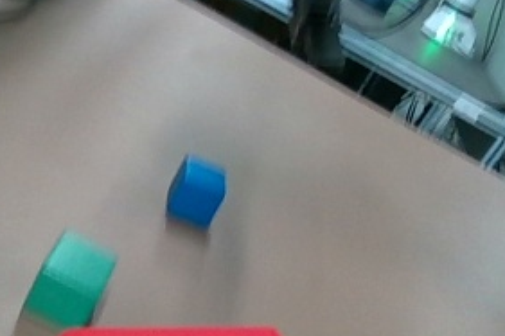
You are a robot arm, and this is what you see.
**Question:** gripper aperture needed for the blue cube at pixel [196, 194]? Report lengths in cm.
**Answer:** 5.9 cm

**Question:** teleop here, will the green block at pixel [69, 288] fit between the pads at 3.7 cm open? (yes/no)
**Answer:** no

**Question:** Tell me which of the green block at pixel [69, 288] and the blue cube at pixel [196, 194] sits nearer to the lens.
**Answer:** the green block

